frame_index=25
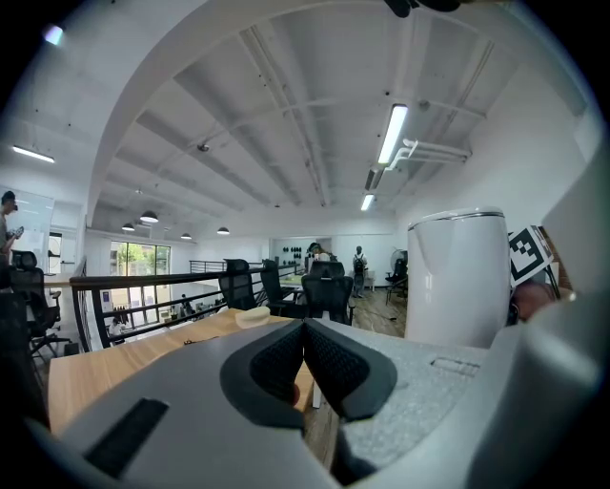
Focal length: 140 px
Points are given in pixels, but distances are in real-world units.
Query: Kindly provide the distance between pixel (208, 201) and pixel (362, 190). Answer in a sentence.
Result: The 3D distance between pixel (208, 201) and pixel (362, 190) comes to 5.70 m.
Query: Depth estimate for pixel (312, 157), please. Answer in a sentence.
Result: Pixel (312, 157) lies at roughly 2.93 m from the camera.
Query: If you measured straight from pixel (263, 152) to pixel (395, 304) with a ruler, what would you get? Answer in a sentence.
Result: distance from pixel (263, 152) to pixel (395, 304) is roughly 4.94 m
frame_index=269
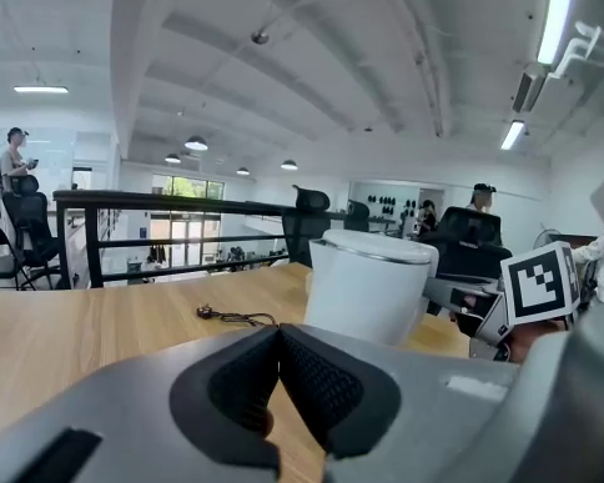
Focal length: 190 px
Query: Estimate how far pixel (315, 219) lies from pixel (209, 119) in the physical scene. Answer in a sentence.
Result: The actual distance between pixel (209, 119) and pixel (315, 219) is close to 5.23 m.
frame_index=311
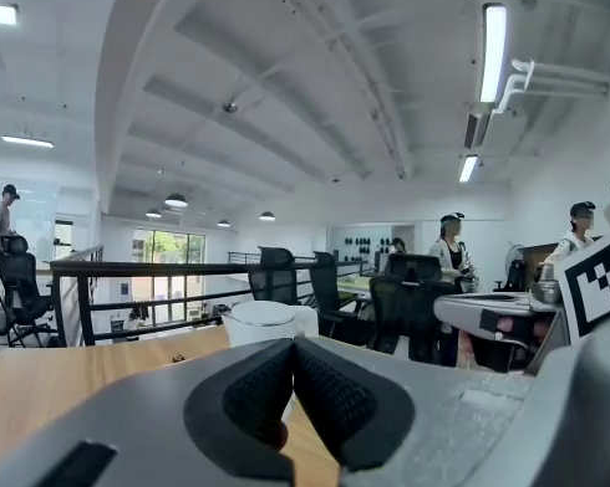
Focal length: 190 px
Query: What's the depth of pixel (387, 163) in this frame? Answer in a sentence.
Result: The depth of pixel (387, 163) is 4.60 m.
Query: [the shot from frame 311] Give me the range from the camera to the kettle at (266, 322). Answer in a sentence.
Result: Measured from the camera, the kettle at (266, 322) is 0.32 m away.
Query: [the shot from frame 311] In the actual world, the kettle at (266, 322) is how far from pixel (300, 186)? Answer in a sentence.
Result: Measured in 3D, the distance from the kettle at (266, 322) to pixel (300, 186) is 6.55 m.
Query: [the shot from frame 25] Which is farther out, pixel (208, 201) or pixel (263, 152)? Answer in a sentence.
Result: Between pixel (208, 201) and pixel (263, 152), the more distant from the lens is pixel (208, 201).
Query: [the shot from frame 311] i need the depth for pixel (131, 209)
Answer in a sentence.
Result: Relative to the camera, pixel (131, 209) sits at a depth of 4.94 m.
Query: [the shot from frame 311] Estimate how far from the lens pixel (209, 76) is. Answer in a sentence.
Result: By my estimate, pixel (209, 76) is 2.04 m from the camera.
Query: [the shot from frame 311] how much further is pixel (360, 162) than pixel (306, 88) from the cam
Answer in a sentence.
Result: The additional distance from the camera to pixel (360, 162), beyond pixel (306, 88), is 2.37 m.
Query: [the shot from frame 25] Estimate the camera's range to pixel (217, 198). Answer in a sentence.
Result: The camera depth at pixel (217, 198) is 4.98 m.
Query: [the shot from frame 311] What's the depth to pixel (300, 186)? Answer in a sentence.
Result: The estimated depth of pixel (300, 186) from the camera is 6.51 m.
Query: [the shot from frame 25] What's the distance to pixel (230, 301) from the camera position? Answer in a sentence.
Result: The distance from the camera to pixel (230, 301) is 1.24 m.
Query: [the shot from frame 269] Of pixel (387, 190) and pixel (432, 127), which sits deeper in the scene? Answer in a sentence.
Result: Depth comparison of pixel (387, 190) and pixel (432, 127): the farther is pixel (387, 190).
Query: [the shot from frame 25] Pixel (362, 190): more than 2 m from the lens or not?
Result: Yes
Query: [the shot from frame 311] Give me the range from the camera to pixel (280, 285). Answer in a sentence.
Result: The camera depth at pixel (280, 285) is 1.45 m.
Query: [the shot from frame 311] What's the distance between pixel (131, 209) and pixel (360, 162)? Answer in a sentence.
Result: Measured point to point, pixel (131, 209) and pixel (360, 162) are 7.52 m apart.
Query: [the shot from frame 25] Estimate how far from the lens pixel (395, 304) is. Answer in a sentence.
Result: In camera coordinates, pixel (395, 304) has a depth of 3.13 m.
